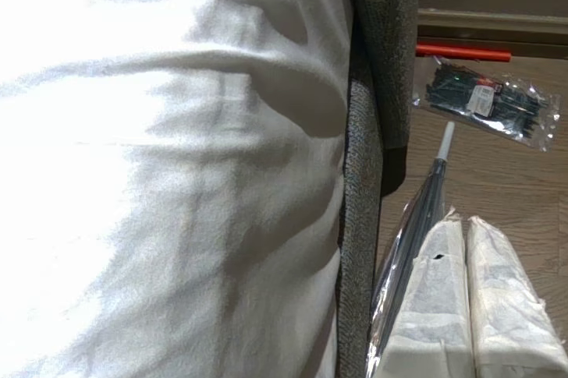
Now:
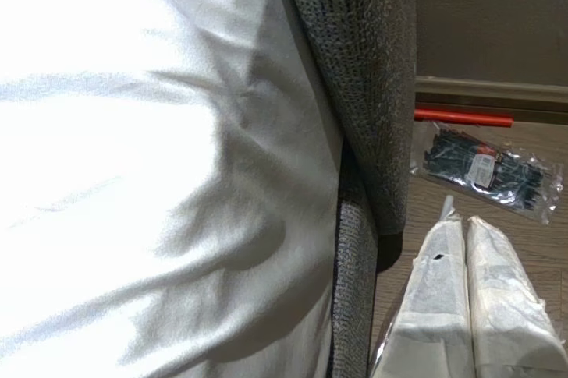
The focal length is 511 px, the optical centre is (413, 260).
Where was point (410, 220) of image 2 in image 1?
[412, 148]
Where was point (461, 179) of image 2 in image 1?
[461, 109]
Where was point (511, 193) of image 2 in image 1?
[509, 122]
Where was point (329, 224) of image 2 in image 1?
[343, 69]
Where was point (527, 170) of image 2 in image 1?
[525, 100]
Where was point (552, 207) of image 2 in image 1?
[549, 135]
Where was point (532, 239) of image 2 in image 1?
[530, 165]
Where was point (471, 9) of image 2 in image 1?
out of view
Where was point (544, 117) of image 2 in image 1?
[541, 51]
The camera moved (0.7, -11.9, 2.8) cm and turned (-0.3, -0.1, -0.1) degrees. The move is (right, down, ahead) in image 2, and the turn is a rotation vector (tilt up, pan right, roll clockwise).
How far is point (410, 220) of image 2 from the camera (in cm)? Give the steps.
Same point in image 1: (412, 148)
Lens distortion: small
Corrected for the turn = (412, 148) rotated by (0.3, 0.1, 0.1) degrees = (413, 145)
Shift in y = 145 - 220 = -75 px
Pixels from centre = 145 - 260 = -115 px
Depth = (focal length · move down - pixels from centre · move ahead) / shift = (511 · (-11.9) - (-115) · 2.8) / (-75) = (-6080.9 - (-322)) / (-75) = -5758.9 / (-75) = 76.8 cm
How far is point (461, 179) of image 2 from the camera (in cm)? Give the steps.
Same point in image 1: (461, 109)
Lens distortion: small
Corrected for the turn = (461, 109) rotated by (0.3, 0.1, 0.1) degrees = (462, 106)
Shift in y = 106 - 179 = -73 px
Pixels from centre = 106 - 260 = -154 px
Depth = (focal length · move down - pixels from centre · move ahead) / shift = (511 · (-11.9) - (-154) · 2.8) / (-73) = (-6080.9 - (-431.2)) / (-73) = -5649.7 / (-73) = 77.4 cm
